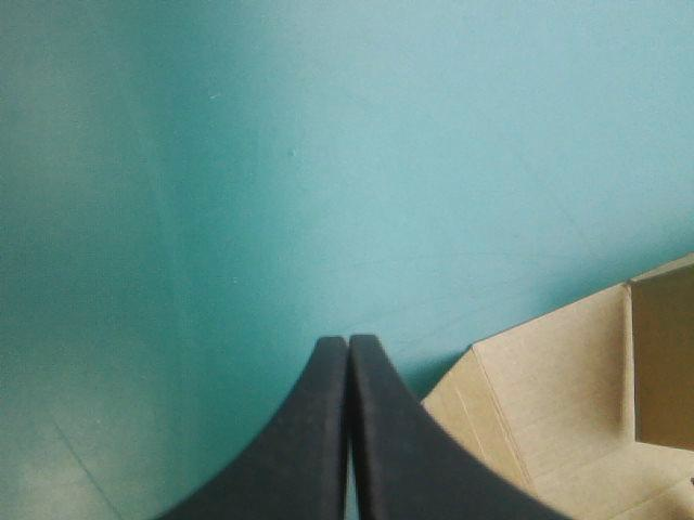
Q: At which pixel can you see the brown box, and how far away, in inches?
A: 552,401, 11.2 inches
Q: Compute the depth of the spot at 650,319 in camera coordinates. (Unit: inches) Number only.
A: 11.2
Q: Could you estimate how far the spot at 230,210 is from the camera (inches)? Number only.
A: 11.3
